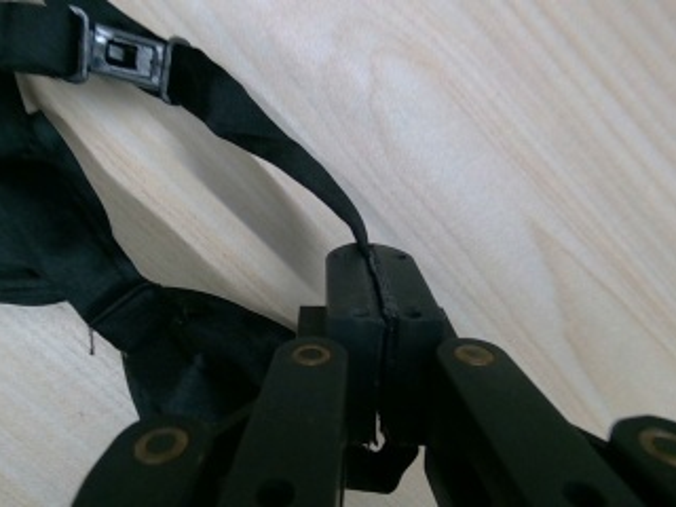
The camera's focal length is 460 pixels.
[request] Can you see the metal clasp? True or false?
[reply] True.
